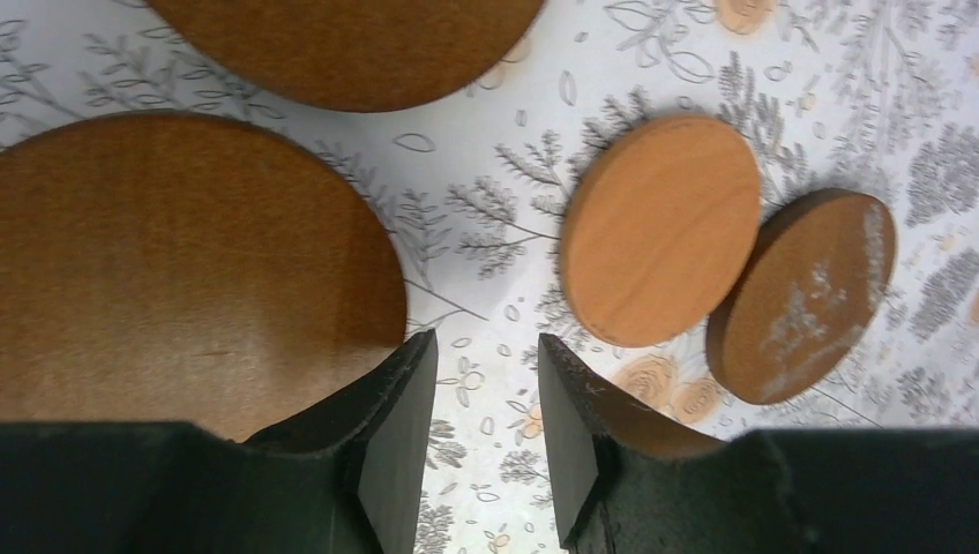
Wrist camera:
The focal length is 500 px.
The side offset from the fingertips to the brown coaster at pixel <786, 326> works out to 13.8 cm to the right.
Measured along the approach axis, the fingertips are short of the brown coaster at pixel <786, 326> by 5.0 cm.
